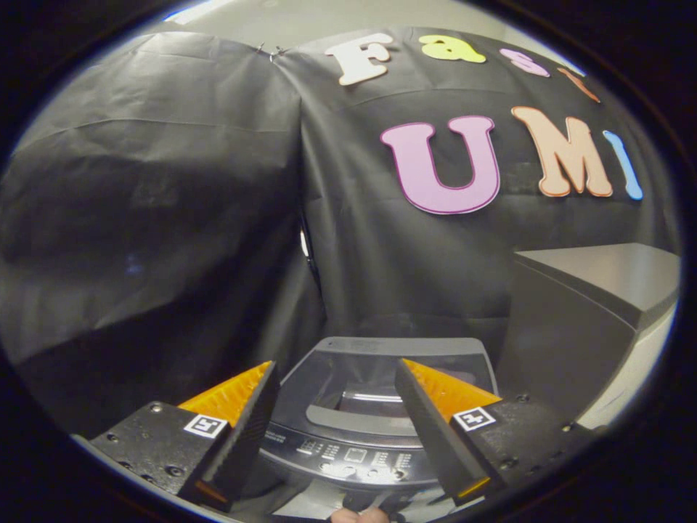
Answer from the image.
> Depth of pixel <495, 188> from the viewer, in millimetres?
372
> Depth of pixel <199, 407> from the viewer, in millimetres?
72
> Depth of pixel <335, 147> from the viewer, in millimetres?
459
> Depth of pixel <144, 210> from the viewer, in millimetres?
237
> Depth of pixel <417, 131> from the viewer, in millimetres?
393
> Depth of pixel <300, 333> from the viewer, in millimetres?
511
